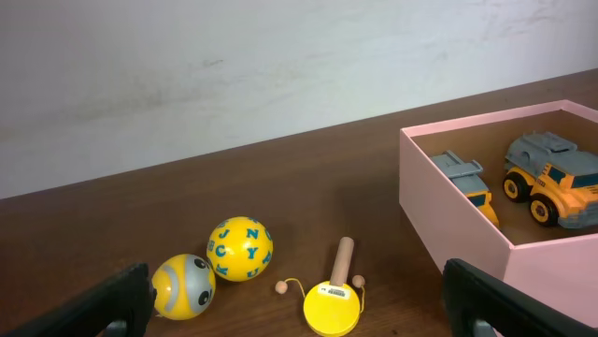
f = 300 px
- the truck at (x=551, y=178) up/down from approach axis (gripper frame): down by 2.6 in
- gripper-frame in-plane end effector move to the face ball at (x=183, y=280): left by 3.9 in, down by 5.1 in
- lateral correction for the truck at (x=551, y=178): right by 9.8 in
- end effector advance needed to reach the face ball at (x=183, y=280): 4.8 in
